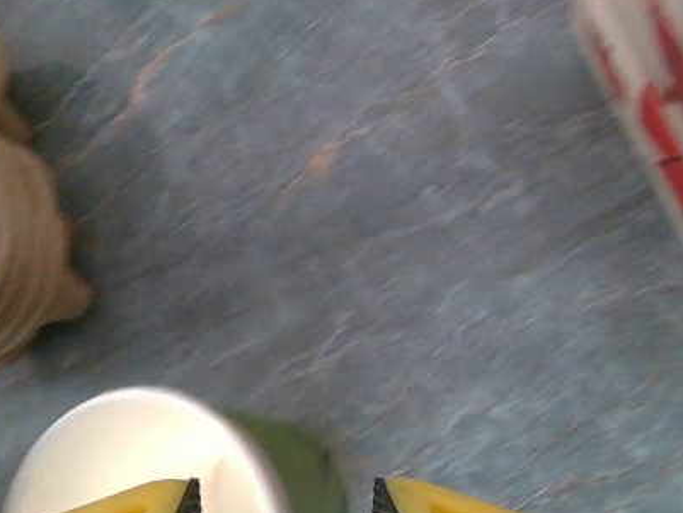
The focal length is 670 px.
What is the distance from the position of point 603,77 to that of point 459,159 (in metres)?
0.061

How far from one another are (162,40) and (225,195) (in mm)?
98

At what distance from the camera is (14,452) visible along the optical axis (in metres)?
0.320

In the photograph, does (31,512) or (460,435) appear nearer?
(31,512)

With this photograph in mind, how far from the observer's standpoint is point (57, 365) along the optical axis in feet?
1.057

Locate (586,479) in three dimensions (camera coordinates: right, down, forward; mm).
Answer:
(86, 79, 241)

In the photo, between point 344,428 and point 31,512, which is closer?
point 31,512

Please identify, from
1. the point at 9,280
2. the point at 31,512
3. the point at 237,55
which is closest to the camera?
the point at 31,512

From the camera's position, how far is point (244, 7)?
328 millimetres

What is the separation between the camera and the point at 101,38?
35.5 cm

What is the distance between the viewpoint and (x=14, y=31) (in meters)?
0.378

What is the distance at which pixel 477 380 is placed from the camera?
0.850 ft

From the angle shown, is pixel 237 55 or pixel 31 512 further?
pixel 237 55

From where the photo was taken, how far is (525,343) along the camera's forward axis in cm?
25.6

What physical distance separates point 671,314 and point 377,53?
0.524 ft

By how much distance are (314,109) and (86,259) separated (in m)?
0.138

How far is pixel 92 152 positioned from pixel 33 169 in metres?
0.060

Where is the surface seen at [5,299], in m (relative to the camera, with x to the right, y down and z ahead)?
(-0.129, 0.016, 0.245)

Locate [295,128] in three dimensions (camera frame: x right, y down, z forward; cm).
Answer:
(-2.2, -5.9, 30.6)

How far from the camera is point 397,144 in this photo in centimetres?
28.8

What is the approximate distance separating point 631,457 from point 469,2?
7.54 inches

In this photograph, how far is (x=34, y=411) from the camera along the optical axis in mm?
321

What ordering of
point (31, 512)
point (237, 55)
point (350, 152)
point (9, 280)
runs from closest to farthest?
point (31, 512) < point (9, 280) < point (350, 152) < point (237, 55)
